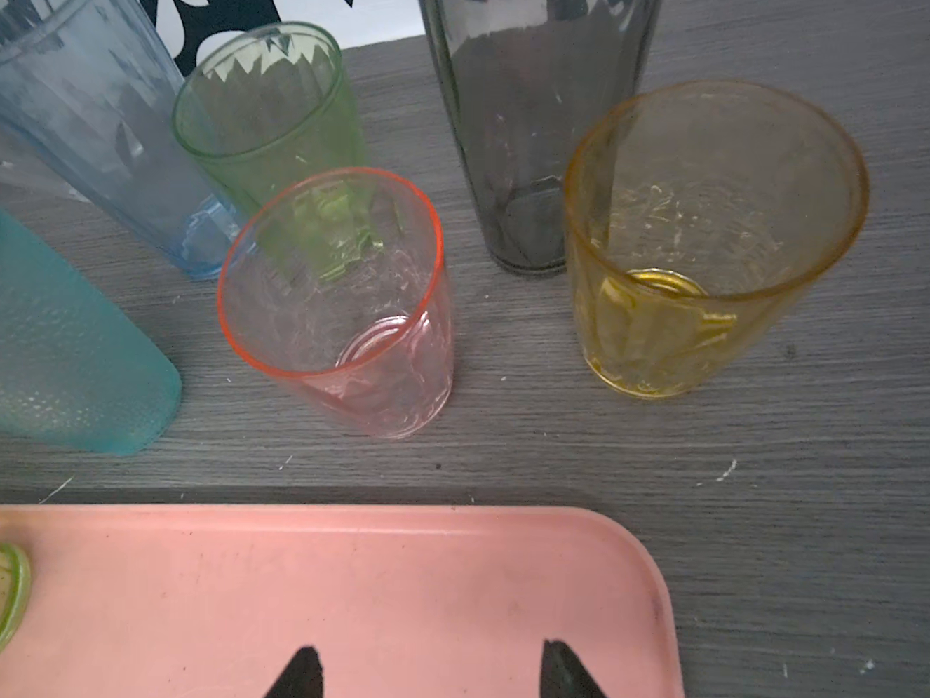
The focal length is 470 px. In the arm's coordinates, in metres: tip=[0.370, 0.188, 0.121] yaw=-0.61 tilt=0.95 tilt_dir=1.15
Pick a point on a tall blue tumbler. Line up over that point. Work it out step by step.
Tall blue tumbler: at (43, 43)
Where the gripper would land: (497, 652)
Error right in the image ≈ -0.139 m
Error up in the image ≈ 0.194 m
Image right, in the arm's axes = (cos(yaw), sin(yaw)) = (cos(-0.61), sin(-0.61)) = (0.820, -0.573)
Image up, in the arm's axes = (-sin(yaw), cos(yaw)) = (0.573, 0.820)
Move = error right × image right + error up × image up = -0.139 × (0.820, -0.573) + 0.194 × (0.573, 0.820) = (-0.003, 0.239) m
Target = tip + move = (0.370, 0.188) + (-0.003, 0.239) = (0.367, 0.427) m
Length of the move = √((-0.003)² + 0.239²) = 0.239 m
Lined up already (within 0.02 m)? 0.239 ≥ 0.02, so no
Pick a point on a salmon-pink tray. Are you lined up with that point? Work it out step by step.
Salmon-pink tray: at (179, 598)
Where the gripper would land: (497, 652)
Error right in the image ≈ -0.148 m
Error up in the image ≈ 0.022 m
Image right, in the arm's axes = (cos(yaw), sin(yaw)) = (cos(-0.61), sin(-0.61)) = (0.820, -0.573)
Image up, in the arm's axes = (-sin(yaw), cos(yaw)) = (0.573, 0.820)
Move = error right × image right + error up × image up = -0.148 × (0.820, -0.573) + 0.022 × (0.573, 0.820) = (-0.109, 0.103) m
Target = tip + move = (0.370, 0.188) + (-0.109, 0.103) = (0.261, 0.291) m
Length of the move = √((-0.109)² + 0.103²) = 0.150 m
Lined up (within 0.02 m)? 0.150 ≥ 0.02, so no
